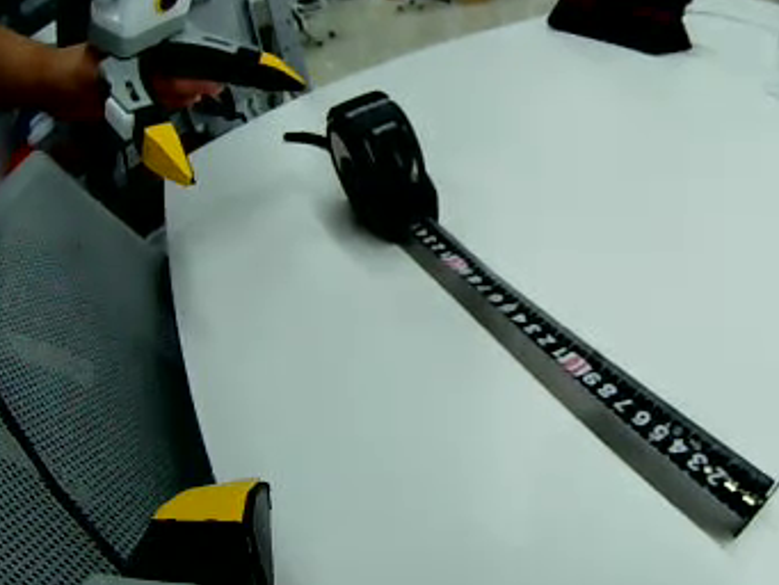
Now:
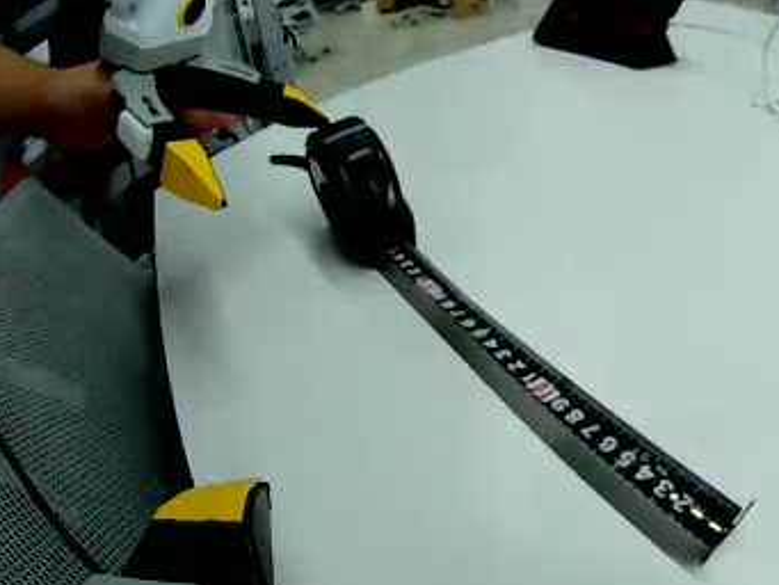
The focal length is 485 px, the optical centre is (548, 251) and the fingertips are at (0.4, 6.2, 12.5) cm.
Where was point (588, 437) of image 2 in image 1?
[621, 411]
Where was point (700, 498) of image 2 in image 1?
[733, 471]
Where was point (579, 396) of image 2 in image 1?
[611, 371]
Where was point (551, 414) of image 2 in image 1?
[584, 388]
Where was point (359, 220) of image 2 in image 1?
[380, 195]
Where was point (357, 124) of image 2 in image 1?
[381, 98]
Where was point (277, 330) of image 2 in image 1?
[296, 305]
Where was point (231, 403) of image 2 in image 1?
[246, 382]
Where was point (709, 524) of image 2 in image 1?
[742, 497]
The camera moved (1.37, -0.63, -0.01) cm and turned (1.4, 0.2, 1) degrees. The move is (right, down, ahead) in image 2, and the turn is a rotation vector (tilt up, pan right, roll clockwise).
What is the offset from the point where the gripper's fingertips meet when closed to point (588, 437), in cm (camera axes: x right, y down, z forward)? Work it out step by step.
In image 1: (621, 411)
Lens distortion: small
With the camera's turn undone = (621, 411) rotated by (-1.4, -0.2, -1) degrees = (623, 423)
Disparity in x = 623 - 588 = 35 px
Pixels from centre = 623 - 548 = 75 px
Depth = (focal length * move right - pixels from centre * move ahead) / disparity = (485 * 1.37 - 75 * (-0.01)) / 35 = (664.45 - (-0.75)) / 35 = 665.2 / 35 = 19.0 cm
Right of the camera: about 1.6 cm
Down from the camera: about 7.7 cm
From the fingertips = (right, down, depth) - fingertips = (1.6, 7.7, 19.0) - (0.4, 6.2, 12.5) = (1.2, 1.5, 6.5) cm
Between the fingers? no
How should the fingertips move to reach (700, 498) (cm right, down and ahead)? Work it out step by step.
In image 1: (733, 471)
Lens distortion: too large to triangulate
Depth: about 15.9 cm
Right of the camera: about 5.7 cm
Down from the camera: about 9.2 cm
From the fingertips = (right, down, depth) - fingertips = (5.7, 9.2, 15.9) - (0.4, 6.2, 12.5) = (5.3, 3.0, 3.4) cm
Between the fingers? no
